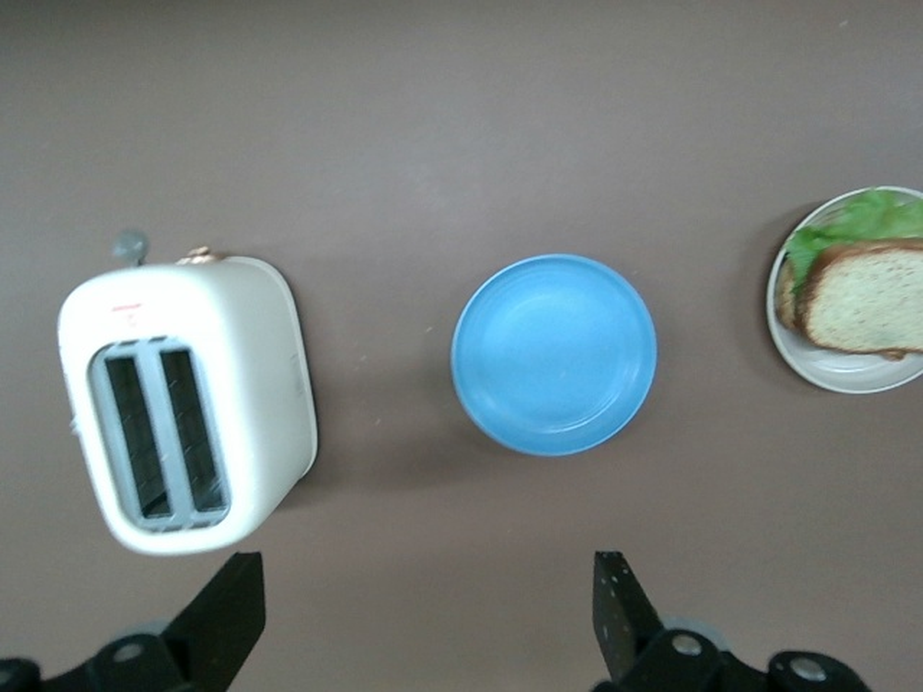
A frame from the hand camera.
In this image, is the plate located at <555, 342> narrower than 10 inches?
Options: Yes | No
Yes

For the bread slice located at <860, 299> and the toaster located at <183, 361>, whose distance to the camera is larger?
Options: the bread slice | the toaster
the bread slice

What's the toaster located at <183, 361>'s width?
Options: 7.7 inches | 12.1 inches | 4.8 inches | 19.1 inches
7.7 inches

